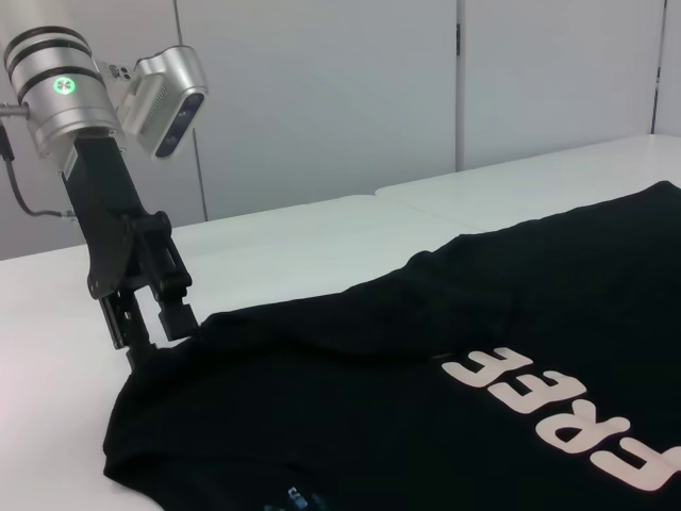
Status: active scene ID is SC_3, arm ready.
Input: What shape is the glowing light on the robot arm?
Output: Round
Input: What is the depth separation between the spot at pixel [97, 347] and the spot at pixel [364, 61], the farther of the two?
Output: 0.454 m.
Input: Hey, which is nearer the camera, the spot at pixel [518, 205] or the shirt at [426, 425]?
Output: The shirt at [426, 425].
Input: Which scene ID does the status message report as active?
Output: The active scene ID is SC_3.
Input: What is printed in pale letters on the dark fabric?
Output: The letters FREE
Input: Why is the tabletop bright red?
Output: The tabletop is not red; it is white.
